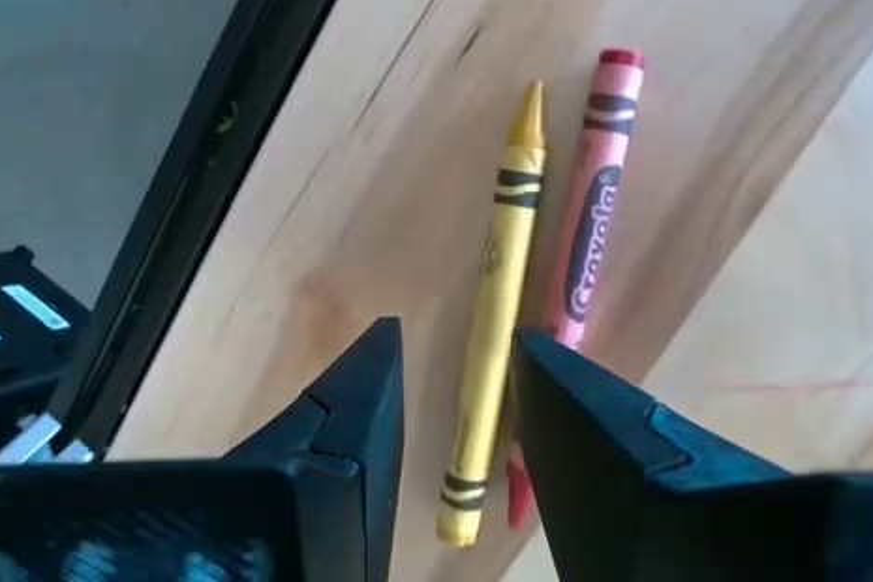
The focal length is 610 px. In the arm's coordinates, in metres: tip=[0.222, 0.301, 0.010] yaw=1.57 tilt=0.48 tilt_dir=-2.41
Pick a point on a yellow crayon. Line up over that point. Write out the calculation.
Yellow crayon: at (496, 312)
Spot straight below the gripper: (490, 337)
Error right in the image ≈ 0.001 m
Error up in the image ≈ 0.005 m
Image right, in the arm's axes = (cos(yaw), sin(yaw)) = (cos(1.57), sin(1.57)) = (0.001, 1.000)
Image up, in the arm's axes = (-sin(yaw), cos(yaw)) = (-1.000, 0.001)
Move = error right * image right + error up * image up = 0.001 * (0.001, 1.000) + 0.005 * (-1.000, 0.001) = (-0.005, 0.001) m
Target = tip + move = (0.222, 0.301) + (-0.005, 0.001) = (0.217, 0.302) m
Distance to move = sqrt((-0.005)^2 + 0.001^2) = 0.005 m
Already lined up (within 0.02 m)? 0.005 < 0.02, so yes
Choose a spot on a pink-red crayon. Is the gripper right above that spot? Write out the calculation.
Pink-red crayon: at (597, 205)
Spot straight below the gripper: (490, 337)
Error right in the image ≈ 0.020 m
Error up in the image ≈ 0.027 m
Image right, in the arm's axes = (cos(yaw), sin(yaw)) = (cos(1.57), sin(1.57)) = (0.001, 1.000)
Image up, in the arm's axes = (-sin(yaw), cos(yaw)) = (-1.000, 0.001)
Move = error right * image right + error up * image up = 0.020 * (0.001, 1.000) + 0.027 * (-1.000, 0.001) = (-0.027, 0.020) m
Target = tip + move = (0.222, 0.301) + (-0.027, 0.020) = (0.195, 0.321) m
Distance to move = sqrt((-0.027)^2 + 0.020^2) = 0.034 m
Lined up (within 0.02 m)? 0.034 >= 0.02, so no
